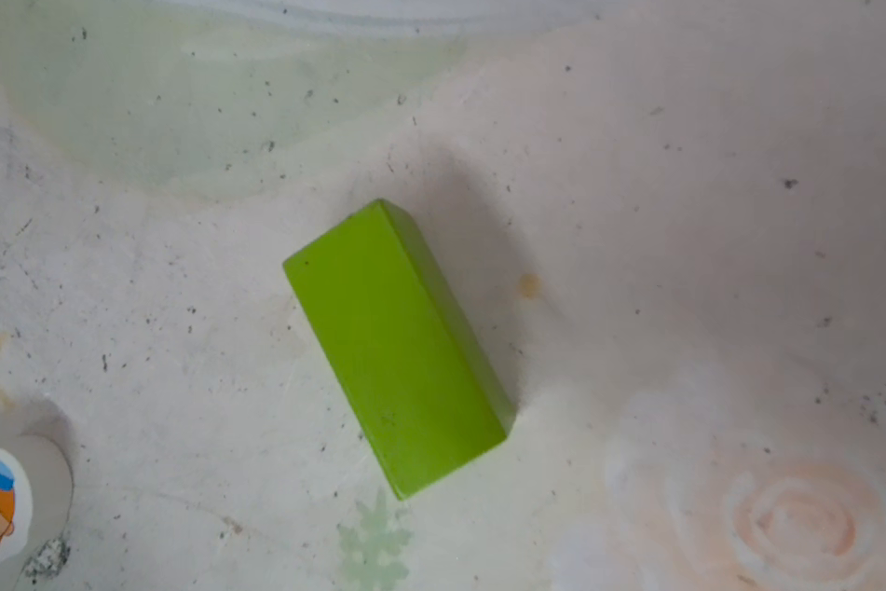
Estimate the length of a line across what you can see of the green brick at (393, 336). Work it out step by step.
True size: about 6.0 cm
Opposite edges: (335, 227), (463, 465)
Size in pixels = sqrt((463 - 335)^2 + (465 - 227)^2) = 270 px
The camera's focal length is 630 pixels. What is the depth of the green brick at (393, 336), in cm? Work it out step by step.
Depth = focal length * true size / size in pixels = 630 * 6.0 / 270 = 14.0 cm
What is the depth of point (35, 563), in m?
0.20
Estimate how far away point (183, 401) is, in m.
0.19
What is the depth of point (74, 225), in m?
0.20
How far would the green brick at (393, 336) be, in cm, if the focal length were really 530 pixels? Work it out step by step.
Depth = focal length * true size / size in pixels = 530 * 6.0 / 270 = 11.8 cm
